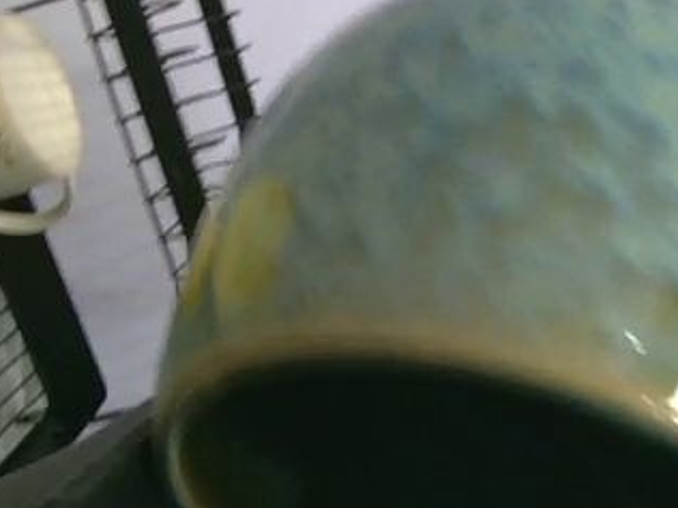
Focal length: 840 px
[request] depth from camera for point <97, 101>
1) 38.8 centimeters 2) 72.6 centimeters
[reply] 2
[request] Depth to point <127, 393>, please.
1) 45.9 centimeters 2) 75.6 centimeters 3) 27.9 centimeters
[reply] 2
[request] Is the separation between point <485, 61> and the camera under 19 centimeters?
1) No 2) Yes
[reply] 2
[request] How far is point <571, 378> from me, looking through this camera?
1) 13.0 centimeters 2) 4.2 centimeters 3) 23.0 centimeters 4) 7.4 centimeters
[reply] 4
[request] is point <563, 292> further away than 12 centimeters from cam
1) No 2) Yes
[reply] 1
